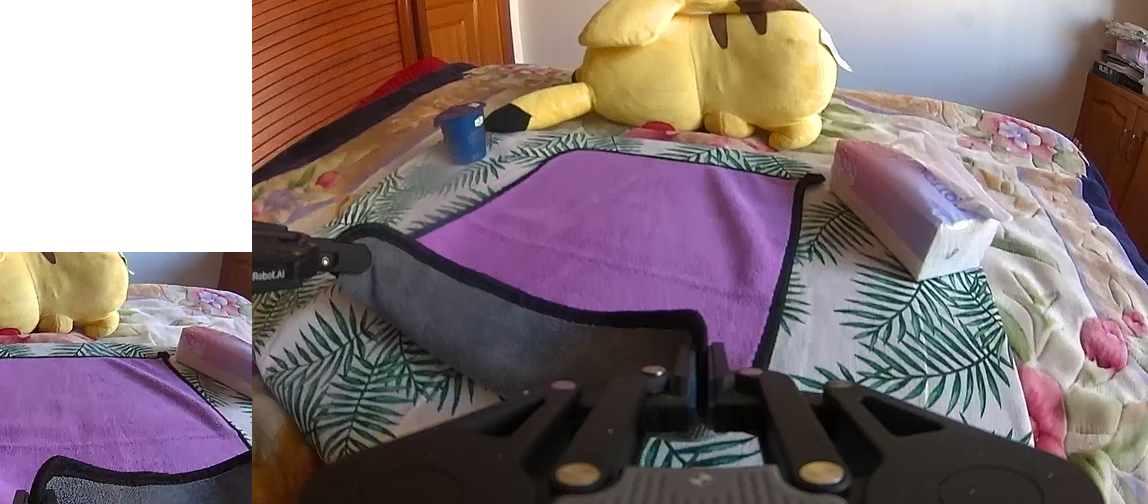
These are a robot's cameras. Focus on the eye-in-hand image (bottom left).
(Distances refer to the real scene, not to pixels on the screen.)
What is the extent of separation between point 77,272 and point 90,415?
1.070 feet

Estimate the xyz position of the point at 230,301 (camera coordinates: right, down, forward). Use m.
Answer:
(0.343, -0.245, 1.035)

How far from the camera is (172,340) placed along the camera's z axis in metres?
0.67

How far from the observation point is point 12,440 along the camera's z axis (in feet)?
0.88

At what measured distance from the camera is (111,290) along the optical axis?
23.56 inches

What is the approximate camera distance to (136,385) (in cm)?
41.1

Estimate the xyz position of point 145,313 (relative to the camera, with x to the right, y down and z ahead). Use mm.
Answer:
(50, -154, 803)

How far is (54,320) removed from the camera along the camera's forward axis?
0.57 m

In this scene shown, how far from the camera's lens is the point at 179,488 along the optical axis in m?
0.21

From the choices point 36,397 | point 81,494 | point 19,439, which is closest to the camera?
point 81,494

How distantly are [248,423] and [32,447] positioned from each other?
0.27m

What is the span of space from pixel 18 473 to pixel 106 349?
0.30 m

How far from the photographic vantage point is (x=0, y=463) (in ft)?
0.79

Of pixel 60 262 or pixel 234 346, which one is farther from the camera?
pixel 60 262

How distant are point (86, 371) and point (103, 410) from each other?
0.09 meters

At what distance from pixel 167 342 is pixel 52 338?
0.23 metres

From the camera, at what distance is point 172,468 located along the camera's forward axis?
0.939 feet

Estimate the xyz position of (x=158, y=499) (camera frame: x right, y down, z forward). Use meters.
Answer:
(0.023, 0.073, 0.199)

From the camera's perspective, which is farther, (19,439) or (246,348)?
(246,348)

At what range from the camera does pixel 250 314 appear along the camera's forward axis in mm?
1004

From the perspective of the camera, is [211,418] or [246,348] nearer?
[211,418]

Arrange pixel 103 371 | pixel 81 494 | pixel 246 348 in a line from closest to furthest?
1. pixel 81 494
2. pixel 103 371
3. pixel 246 348

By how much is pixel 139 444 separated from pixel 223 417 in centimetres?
13.3
